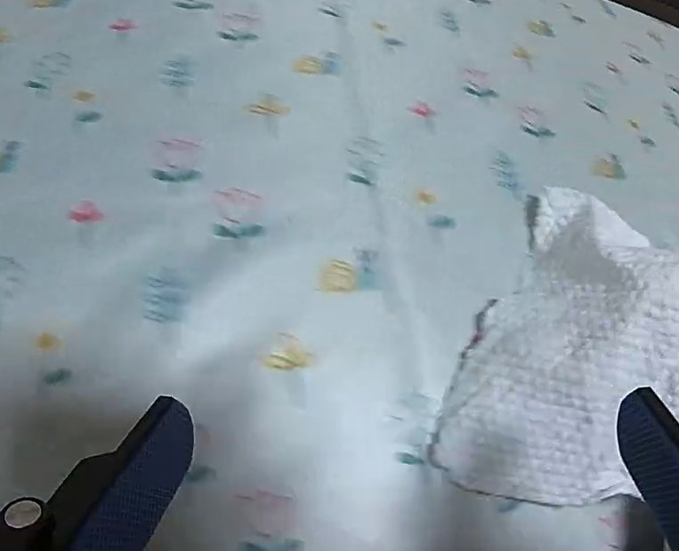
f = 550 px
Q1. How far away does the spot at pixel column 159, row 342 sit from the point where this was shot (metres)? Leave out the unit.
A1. 0.152

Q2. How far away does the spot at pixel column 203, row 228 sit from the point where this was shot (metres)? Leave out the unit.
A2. 0.172

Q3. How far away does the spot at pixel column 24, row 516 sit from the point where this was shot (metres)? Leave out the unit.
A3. 0.070

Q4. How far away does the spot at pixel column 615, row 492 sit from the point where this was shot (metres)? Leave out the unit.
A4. 0.146

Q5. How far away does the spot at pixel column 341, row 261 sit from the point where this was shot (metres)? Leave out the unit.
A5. 0.175

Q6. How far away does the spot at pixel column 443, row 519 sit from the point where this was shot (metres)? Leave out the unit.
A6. 0.143

